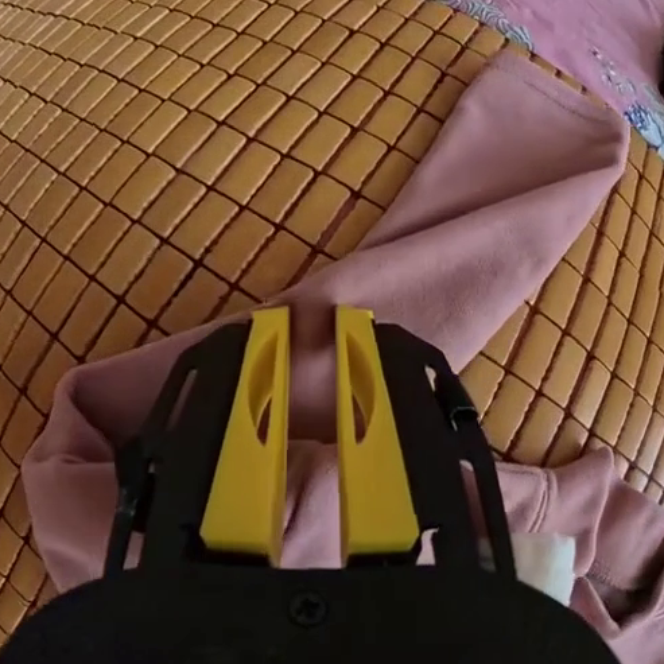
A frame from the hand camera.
### If you measured from the camera, would the bunched sleeve at (499, 220) or pixel (486, 26) be closer?
the bunched sleeve at (499, 220)

### Depth of pixel (559, 58) from the viewer?
0.242m

### Quick one: depth of pixel (253, 78)?
0.214m

